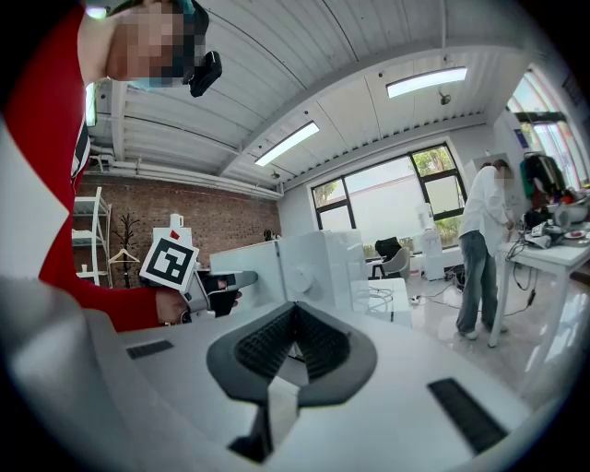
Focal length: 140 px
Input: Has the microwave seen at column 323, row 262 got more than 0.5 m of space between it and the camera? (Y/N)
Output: N
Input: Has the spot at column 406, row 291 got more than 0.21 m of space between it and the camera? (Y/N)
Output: Y
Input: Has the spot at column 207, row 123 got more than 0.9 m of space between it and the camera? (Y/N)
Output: Y
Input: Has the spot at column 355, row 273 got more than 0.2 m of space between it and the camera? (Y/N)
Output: Y
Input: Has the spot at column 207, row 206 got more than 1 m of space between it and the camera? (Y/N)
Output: Y
